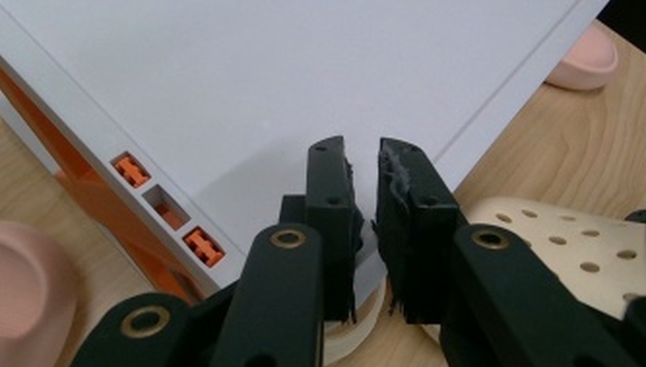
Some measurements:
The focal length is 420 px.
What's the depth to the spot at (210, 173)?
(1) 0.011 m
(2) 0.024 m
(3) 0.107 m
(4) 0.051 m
3
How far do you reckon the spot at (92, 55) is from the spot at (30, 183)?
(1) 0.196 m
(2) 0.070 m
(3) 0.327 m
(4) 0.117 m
1
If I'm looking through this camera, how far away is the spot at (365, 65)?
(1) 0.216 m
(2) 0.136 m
2
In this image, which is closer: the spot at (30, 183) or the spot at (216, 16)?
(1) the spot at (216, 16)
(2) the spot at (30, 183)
1
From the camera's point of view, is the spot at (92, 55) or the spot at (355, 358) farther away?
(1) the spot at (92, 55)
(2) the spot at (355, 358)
2
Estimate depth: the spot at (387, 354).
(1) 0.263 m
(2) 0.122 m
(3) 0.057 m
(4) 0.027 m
1
